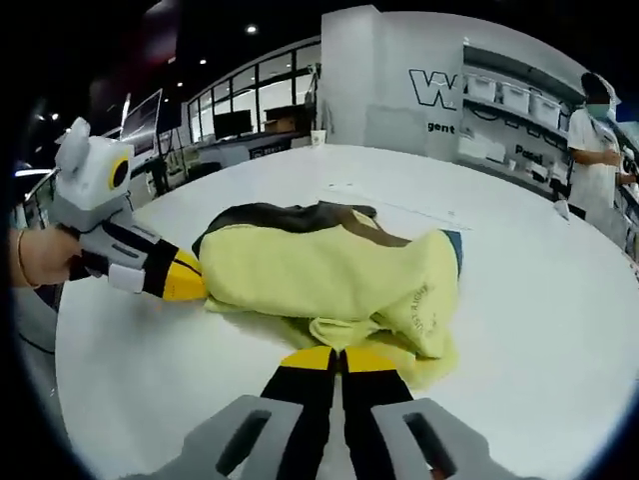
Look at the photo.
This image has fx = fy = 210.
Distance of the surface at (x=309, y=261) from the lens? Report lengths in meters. 0.170 m
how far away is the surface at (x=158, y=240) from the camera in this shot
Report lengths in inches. 6.0 in
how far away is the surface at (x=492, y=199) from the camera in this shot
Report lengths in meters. 0.385 m
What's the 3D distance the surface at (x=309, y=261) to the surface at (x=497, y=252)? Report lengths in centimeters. 24.7 cm
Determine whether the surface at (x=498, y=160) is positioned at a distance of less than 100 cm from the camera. no
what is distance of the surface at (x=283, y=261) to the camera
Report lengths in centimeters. 17.3 cm
